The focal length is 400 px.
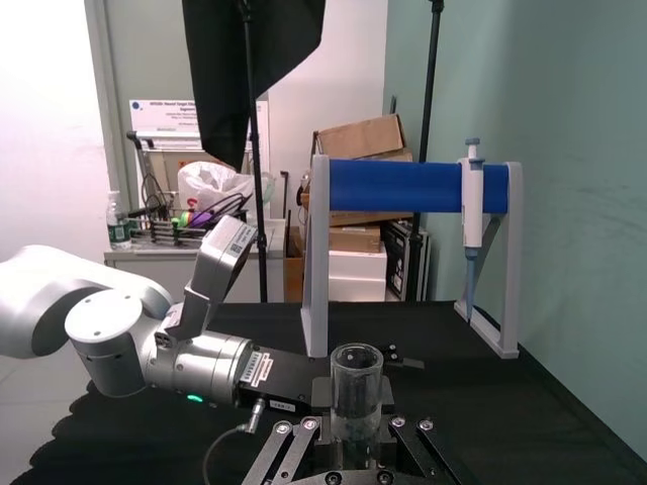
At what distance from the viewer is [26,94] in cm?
242.5

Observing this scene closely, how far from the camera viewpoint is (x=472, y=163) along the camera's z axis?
525mm

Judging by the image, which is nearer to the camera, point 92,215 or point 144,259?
point 144,259

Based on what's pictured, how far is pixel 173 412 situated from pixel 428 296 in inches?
58.78

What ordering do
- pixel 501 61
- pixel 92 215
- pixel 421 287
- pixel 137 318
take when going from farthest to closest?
pixel 92 215, pixel 421 287, pixel 501 61, pixel 137 318

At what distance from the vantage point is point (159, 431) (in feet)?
1.373

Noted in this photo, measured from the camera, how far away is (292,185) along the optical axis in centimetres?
270.5

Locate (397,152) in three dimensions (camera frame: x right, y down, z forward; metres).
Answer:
(0.306, -0.423, 1.736)

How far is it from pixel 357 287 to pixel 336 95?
1.413 meters

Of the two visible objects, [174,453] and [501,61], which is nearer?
[174,453]

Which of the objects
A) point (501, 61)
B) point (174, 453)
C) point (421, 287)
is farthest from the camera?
point (421, 287)

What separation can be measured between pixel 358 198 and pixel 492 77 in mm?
942

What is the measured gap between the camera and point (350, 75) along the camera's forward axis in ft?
8.322

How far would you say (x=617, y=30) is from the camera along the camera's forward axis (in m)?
0.762

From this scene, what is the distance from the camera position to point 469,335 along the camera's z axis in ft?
2.091

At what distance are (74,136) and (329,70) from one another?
1.684 meters

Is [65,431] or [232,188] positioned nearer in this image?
[65,431]

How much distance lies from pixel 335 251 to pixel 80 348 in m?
1.509

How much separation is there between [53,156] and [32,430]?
5.934 ft

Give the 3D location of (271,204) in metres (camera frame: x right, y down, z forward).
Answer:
(-0.382, -0.302, 2.719)

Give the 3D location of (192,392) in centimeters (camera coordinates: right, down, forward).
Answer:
(-10.9, 11.6, 32.1)

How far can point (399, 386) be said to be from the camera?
511mm

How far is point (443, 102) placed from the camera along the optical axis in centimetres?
159.2
